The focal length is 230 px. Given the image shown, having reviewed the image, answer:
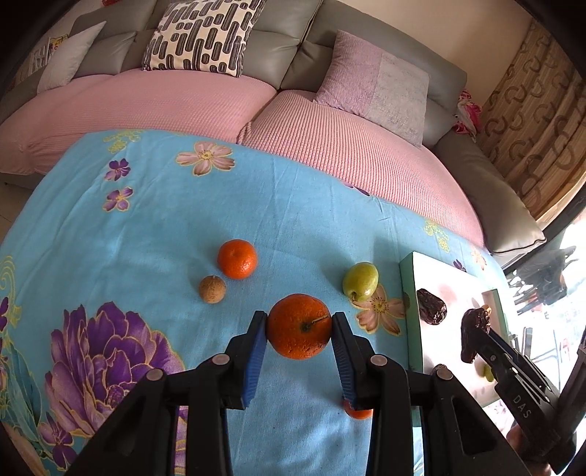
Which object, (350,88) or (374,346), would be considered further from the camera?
(350,88)

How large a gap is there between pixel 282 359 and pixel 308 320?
0.342 feet

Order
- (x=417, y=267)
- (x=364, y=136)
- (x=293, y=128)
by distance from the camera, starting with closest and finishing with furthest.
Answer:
(x=417, y=267)
(x=293, y=128)
(x=364, y=136)

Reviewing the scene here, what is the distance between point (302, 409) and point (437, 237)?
39.2 centimetres

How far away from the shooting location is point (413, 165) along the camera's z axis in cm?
51.3

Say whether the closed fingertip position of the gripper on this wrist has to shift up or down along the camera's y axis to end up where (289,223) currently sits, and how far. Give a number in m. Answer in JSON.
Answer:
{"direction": "up", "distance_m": 0.078}

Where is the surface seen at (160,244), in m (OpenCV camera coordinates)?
(-0.143, -0.015, 0.205)

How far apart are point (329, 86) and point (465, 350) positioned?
737 mm

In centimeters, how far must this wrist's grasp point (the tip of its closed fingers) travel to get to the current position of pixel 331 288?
12.6

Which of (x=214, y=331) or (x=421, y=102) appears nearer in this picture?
(x=214, y=331)

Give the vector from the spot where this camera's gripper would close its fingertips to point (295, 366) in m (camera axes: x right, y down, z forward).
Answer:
(-0.001, 0.065, 0.060)

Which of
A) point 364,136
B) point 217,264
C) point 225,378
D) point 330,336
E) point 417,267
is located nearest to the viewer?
point 225,378

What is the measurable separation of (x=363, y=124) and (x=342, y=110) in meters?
0.086

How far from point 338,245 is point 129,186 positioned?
0.945ft

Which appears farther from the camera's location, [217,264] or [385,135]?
[385,135]

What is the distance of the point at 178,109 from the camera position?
1.166 ft

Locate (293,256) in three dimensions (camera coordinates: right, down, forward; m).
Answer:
(-0.004, -0.002, 0.255)

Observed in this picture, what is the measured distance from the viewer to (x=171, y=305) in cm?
18.0

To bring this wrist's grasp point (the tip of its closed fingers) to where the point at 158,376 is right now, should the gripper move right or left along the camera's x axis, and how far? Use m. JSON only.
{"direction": "left", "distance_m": 0.049}

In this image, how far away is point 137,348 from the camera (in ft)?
0.482

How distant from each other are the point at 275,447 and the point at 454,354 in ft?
0.907

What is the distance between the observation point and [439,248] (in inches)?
14.56

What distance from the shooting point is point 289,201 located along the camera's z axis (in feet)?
0.970

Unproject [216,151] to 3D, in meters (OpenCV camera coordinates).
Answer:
(-0.123, -0.164, 0.301)

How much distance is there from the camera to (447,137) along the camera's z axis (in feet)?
2.452

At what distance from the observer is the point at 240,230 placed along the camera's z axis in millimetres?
249

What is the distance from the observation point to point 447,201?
1.627 feet
